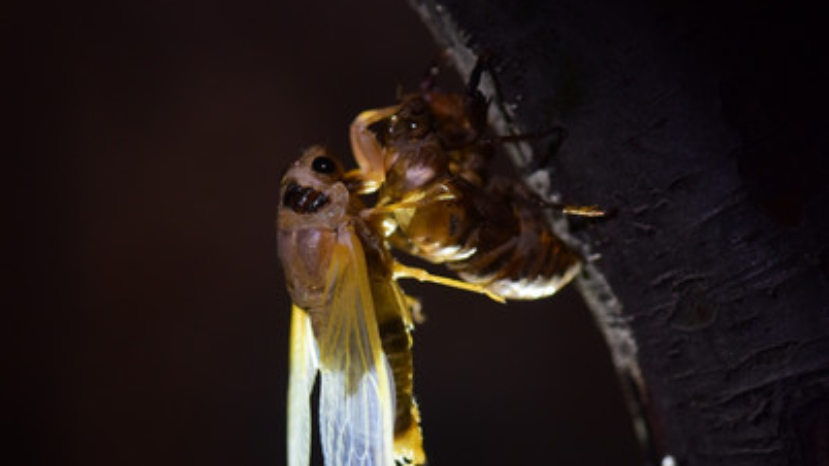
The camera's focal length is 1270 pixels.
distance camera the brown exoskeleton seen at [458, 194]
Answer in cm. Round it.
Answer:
16 cm.
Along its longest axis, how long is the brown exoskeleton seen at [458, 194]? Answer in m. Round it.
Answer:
0.03 m.
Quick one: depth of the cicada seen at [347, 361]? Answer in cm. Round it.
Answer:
16 cm.
